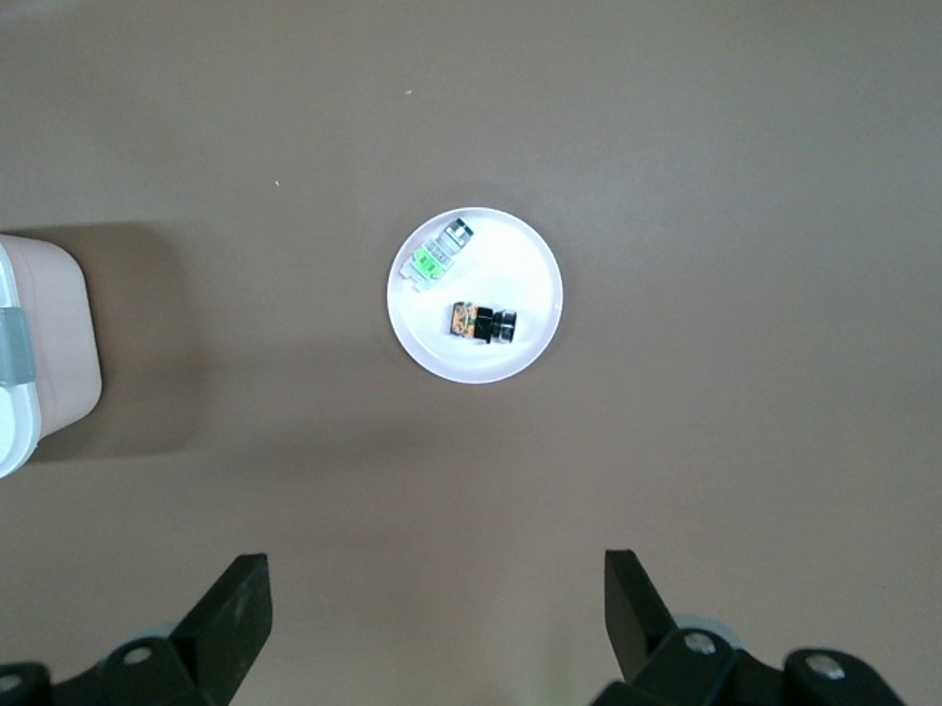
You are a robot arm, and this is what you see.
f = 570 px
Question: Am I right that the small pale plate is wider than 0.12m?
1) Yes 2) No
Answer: 1)

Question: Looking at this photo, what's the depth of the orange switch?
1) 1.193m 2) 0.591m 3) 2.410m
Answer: 2)

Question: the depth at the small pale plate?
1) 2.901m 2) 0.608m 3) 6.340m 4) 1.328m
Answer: 2)

